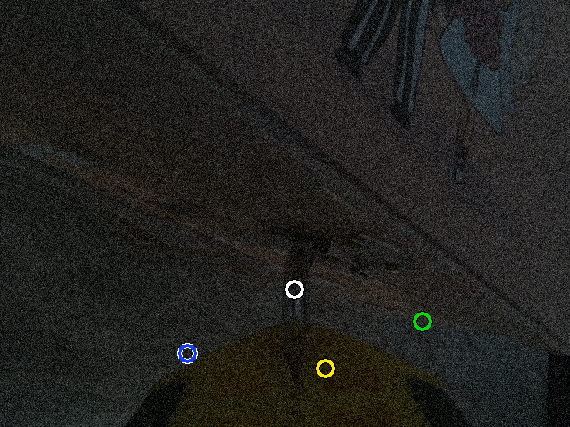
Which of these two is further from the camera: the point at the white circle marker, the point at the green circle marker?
It would be the point at the green circle marker.

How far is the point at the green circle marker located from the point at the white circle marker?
It comes to 17.9cm.

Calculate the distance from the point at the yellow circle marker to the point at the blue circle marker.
Around 7.3cm.

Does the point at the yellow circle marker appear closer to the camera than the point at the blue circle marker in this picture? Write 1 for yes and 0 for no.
1

